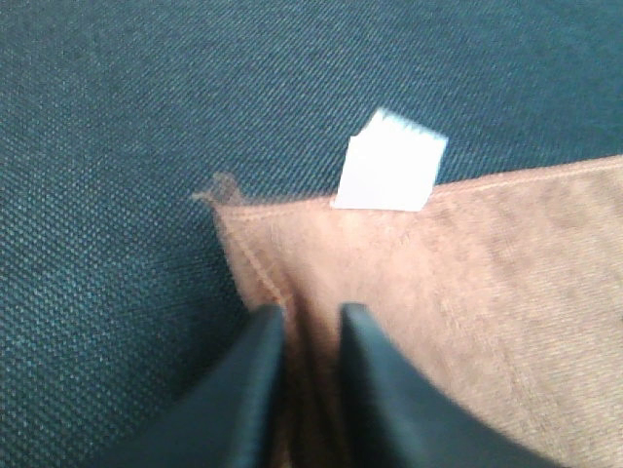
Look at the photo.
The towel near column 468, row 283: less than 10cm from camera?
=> No.
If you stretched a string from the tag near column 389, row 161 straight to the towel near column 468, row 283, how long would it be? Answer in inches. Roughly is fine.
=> 2in.
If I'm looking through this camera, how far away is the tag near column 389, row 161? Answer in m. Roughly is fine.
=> 0.18m.
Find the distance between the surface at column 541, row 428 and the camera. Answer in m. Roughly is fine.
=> 0.13m.
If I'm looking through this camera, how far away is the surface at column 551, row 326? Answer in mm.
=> 151mm.
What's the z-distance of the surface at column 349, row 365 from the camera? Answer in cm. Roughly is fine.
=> 10cm.
